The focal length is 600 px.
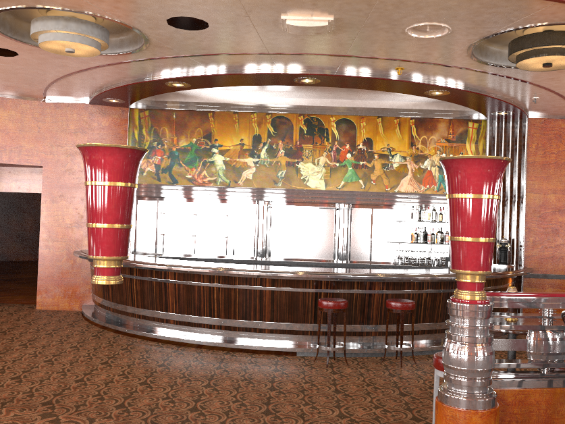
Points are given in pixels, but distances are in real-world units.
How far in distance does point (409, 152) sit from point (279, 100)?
244cm

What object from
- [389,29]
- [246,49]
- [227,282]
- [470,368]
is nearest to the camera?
[470,368]

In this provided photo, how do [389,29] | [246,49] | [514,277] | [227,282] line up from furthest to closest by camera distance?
[514,277] → [227,282] → [246,49] → [389,29]

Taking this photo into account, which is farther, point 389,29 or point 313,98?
point 313,98

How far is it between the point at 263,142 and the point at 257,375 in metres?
5.06

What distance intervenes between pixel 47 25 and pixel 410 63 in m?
4.08

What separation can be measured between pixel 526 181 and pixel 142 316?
6.57m

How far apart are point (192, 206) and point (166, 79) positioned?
3.04 m

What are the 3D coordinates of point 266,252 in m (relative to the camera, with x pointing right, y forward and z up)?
(-0.27, 10.52, -0.71)

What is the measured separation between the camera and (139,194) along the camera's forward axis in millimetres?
10553

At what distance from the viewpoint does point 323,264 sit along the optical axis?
10172mm

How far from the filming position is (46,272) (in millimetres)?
10327

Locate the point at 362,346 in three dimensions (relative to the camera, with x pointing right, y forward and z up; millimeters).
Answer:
(1011, 7585, -1708)

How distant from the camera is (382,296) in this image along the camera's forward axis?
25.0 ft

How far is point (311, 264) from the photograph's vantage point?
401 inches

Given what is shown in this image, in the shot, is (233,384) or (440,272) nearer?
(233,384)

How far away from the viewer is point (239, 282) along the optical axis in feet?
24.9

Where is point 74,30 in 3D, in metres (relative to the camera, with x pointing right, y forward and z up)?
(-2.14, 6.19, 1.87)

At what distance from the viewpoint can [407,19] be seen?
5.65 meters

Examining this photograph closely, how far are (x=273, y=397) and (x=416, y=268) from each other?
5124mm

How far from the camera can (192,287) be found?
25.7 feet

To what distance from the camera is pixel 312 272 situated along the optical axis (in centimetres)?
733

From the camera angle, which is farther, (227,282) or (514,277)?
(514,277)
